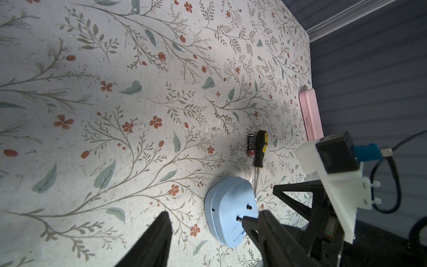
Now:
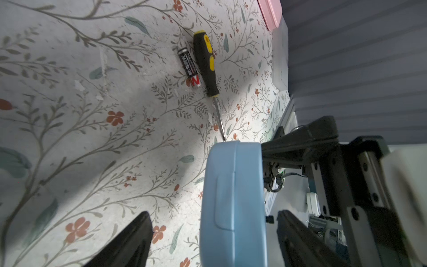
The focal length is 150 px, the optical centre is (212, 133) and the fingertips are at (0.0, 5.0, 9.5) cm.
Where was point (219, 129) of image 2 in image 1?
[254, 192]
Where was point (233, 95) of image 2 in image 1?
[270, 175]
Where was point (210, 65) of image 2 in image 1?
[263, 149]
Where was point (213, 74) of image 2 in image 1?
[262, 155]
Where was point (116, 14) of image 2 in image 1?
[230, 109]
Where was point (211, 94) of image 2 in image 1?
[257, 165]
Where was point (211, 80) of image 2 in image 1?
[260, 157]
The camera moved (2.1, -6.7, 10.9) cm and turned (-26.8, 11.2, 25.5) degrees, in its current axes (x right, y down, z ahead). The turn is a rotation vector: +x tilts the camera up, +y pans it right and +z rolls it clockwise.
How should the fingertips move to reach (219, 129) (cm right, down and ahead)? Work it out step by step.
Same point in image 1: (254, 192)
Lens distortion: small, but non-square pixels can throw off triangulation
Depth by eye ≈ 24.7 cm
Right of the camera = (x - centre x) × depth / focal length = (219 - 212) × 24.7 / 150 = 1.2 cm
Down from the camera = (y - centre y) × depth / focal length = (129 - 133) × 24.7 / 150 = -0.7 cm
From the fingertips = (right, down, depth) - fingertips = (1.2, -0.7, 24.7) - (0.0, 5.0, 9.5) = (1.2, -5.7, 15.2) cm
Between the fingers? no
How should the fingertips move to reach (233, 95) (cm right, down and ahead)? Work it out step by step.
Same point in image 1: (270, 175)
Lens distortion: small, but non-square pixels can throw off triangulation
Depth by eye ≈ 28.1 cm
Right of the camera ≈ 3.8 cm
Down from the camera ≈ -6.7 cm
From the fingertips = (right, down, depth) - fingertips = (3.8, -6.7, 28.1) - (0.0, 5.0, 9.5) = (3.8, -11.7, 18.6) cm
Between the fingers? no
